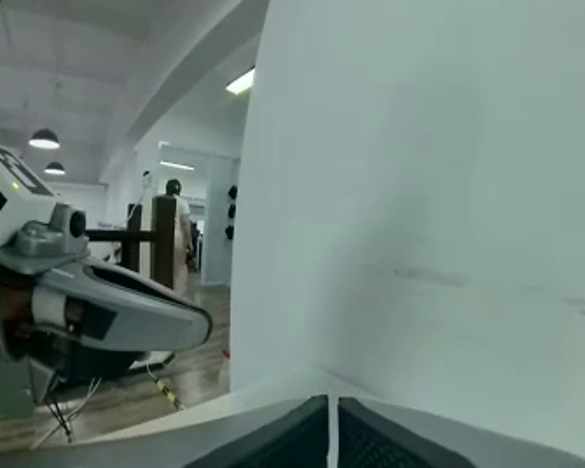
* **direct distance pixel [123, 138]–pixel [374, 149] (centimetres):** 368.7
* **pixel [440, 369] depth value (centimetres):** 39.1
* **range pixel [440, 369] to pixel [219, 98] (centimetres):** 479.6
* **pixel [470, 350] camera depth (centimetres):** 35.8
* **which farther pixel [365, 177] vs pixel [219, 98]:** pixel [219, 98]
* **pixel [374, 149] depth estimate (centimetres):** 54.2
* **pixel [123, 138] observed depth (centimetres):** 316.9
